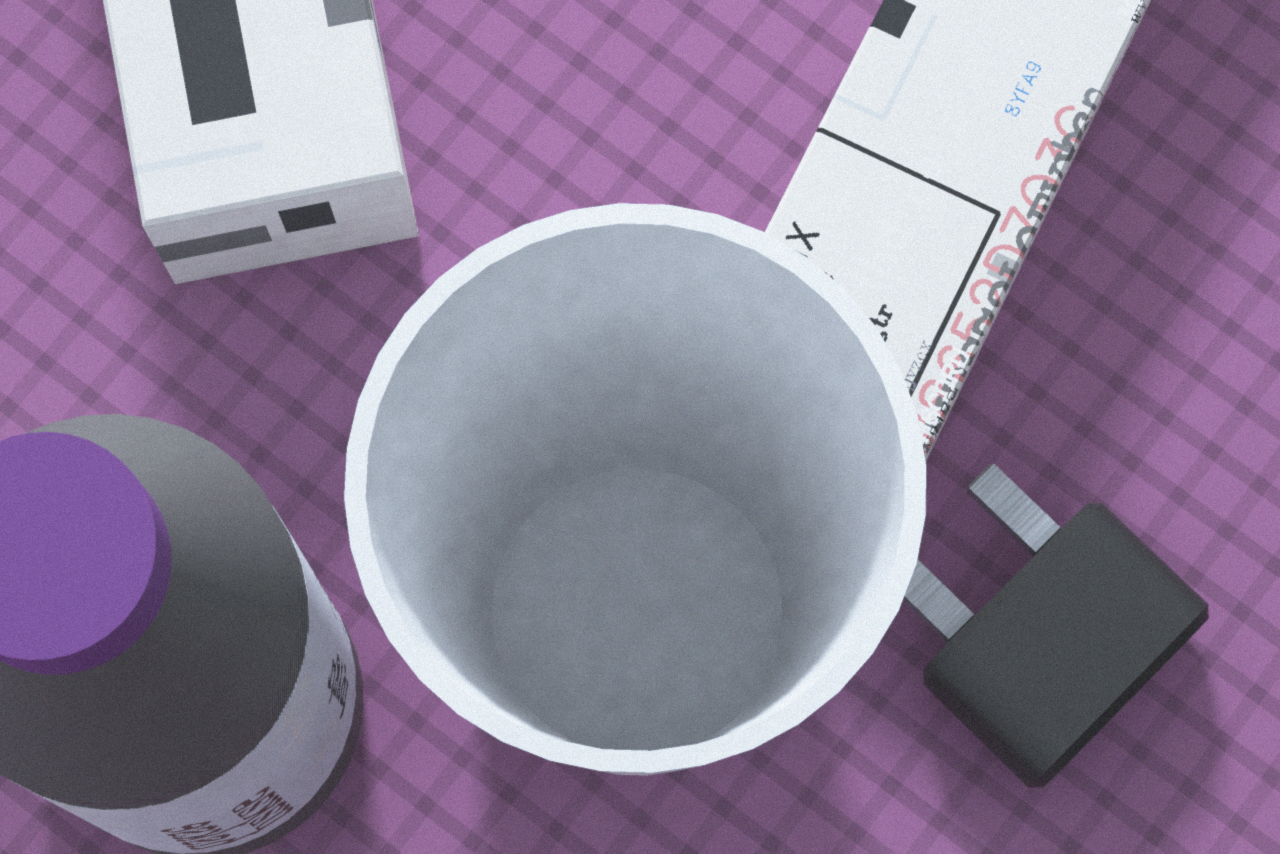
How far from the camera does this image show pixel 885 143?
0.509m

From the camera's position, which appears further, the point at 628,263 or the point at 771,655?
the point at 771,655

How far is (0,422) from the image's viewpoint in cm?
53.4

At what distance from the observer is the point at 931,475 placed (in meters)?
0.531

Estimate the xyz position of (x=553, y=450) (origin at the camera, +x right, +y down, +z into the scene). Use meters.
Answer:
(-0.015, 0.004, 0.506)

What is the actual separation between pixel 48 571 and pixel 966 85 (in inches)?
8.04

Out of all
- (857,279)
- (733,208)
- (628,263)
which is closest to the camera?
(628,263)

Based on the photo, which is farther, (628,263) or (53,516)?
(628,263)

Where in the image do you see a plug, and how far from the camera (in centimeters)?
[1054,632], 50.5 centimeters

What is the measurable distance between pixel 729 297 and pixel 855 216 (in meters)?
0.070

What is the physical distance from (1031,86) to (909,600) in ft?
0.303

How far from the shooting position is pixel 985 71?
1.681ft

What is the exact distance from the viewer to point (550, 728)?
511 mm

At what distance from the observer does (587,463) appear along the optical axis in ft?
1.706

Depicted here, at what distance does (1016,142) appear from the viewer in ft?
1.671

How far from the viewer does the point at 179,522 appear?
0.402 m

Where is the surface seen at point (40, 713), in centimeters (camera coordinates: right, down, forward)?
(-8.2, 3.9, 40.1)

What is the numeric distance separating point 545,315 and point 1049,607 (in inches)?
4.44
